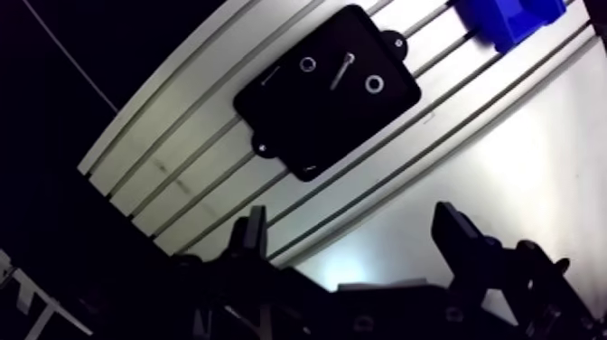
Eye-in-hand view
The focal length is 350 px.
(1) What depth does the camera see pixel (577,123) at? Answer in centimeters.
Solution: Around 41.3 cm
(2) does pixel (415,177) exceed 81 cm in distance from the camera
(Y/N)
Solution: N
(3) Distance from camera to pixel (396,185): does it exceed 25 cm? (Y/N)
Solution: Y
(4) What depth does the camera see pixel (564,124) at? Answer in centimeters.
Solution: Around 41.7 cm
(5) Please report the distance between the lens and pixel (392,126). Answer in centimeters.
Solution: Around 44.8 cm
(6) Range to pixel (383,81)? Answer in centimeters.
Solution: Around 41.5 cm
